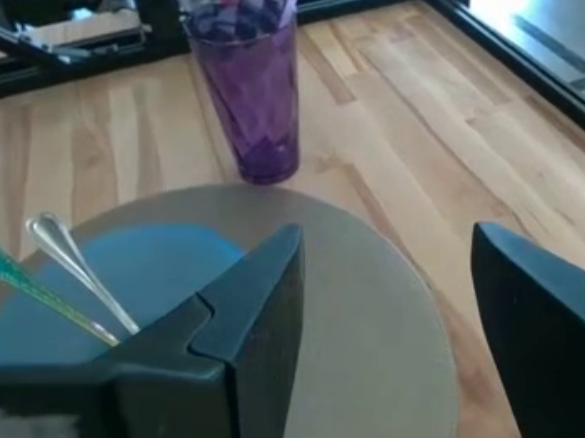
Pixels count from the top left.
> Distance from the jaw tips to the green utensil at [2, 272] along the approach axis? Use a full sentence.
Looking down the gripper's axis, the fingertips are behind the green utensil at [2, 272] by 8.1 inches.
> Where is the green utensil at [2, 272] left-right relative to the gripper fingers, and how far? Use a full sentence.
The lateral offset of the green utensil at [2, 272] from the gripper fingertips is 9.3 inches to the left.
